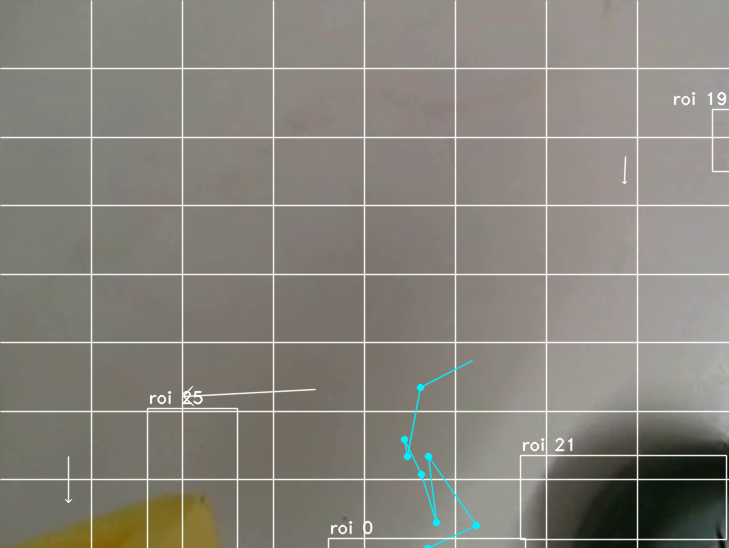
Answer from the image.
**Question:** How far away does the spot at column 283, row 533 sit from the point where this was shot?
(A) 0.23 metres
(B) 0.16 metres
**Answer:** (B)

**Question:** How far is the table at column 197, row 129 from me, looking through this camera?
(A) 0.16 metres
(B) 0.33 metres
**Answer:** (A)

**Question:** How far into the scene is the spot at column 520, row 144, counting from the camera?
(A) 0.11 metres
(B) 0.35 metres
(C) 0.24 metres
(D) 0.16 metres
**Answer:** (D)

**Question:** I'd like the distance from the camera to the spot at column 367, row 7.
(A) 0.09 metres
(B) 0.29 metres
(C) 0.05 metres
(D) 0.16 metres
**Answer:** (D)

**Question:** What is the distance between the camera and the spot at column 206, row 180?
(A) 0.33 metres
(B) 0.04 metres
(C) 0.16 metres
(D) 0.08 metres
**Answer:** (C)

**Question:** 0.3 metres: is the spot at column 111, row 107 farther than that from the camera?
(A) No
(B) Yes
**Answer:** (A)

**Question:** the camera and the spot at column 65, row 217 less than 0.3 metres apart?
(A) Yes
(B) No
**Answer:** (A)

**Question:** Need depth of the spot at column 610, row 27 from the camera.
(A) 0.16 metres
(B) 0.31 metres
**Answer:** (A)

